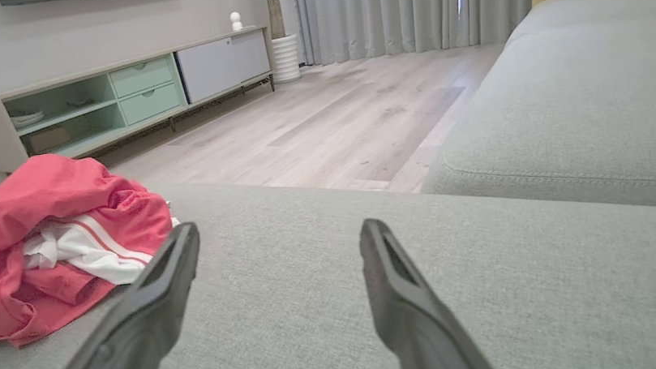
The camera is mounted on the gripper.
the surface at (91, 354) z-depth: 6.3 centimeters
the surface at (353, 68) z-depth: 352.6 centimeters
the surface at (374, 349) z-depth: 23.6 centimeters
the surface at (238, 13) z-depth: 322.9 centimeters
